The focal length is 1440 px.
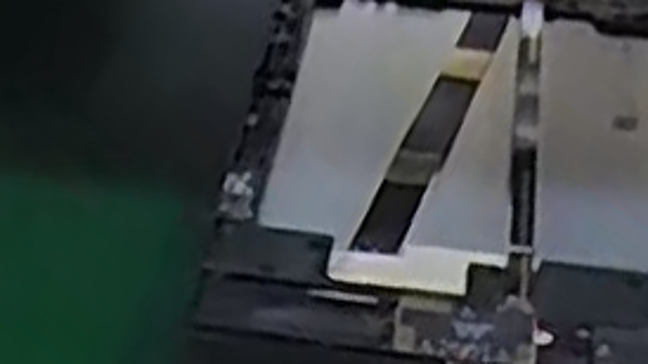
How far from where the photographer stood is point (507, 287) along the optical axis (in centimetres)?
39.8

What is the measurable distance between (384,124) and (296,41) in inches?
2.22

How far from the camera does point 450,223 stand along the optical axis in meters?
0.421

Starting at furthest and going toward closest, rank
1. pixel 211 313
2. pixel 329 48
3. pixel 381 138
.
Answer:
pixel 329 48
pixel 381 138
pixel 211 313

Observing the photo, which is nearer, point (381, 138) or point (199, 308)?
point (199, 308)

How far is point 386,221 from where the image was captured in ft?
1.384

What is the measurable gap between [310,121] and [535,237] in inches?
3.48

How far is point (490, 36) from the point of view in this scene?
1.684 feet

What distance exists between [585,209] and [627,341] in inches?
2.25

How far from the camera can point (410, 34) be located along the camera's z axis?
1.670 feet

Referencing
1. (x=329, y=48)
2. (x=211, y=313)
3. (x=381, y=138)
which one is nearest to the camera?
(x=211, y=313)

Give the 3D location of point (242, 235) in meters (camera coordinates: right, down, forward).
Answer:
(-0.023, 0.015, 0.413)

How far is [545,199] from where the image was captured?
16.85 inches

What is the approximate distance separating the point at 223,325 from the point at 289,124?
0.327ft

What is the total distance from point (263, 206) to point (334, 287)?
0.041 metres

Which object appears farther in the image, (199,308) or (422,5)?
(422,5)

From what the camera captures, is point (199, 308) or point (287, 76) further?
point (287, 76)

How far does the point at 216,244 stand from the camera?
41.0 centimetres

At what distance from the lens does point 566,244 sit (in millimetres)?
412

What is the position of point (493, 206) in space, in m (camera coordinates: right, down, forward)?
(0.049, 0.007, 0.426)

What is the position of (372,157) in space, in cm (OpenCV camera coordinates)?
(1.5, -0.8, 44.5)

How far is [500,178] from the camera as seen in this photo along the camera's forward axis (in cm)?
43.9

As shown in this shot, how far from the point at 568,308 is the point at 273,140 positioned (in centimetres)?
11.4
